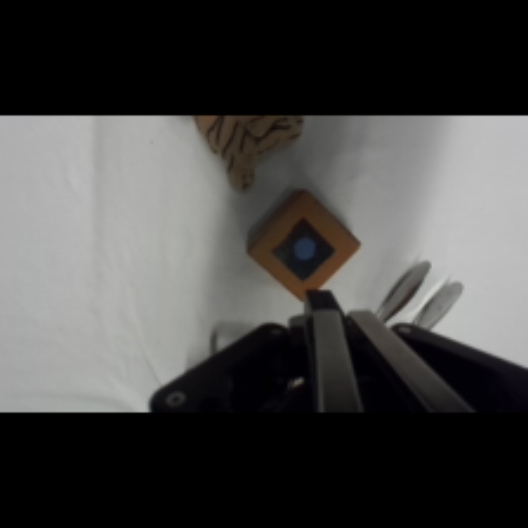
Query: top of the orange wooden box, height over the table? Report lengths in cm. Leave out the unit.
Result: 4.1
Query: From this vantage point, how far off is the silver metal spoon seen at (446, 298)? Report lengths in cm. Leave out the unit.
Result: 37.9
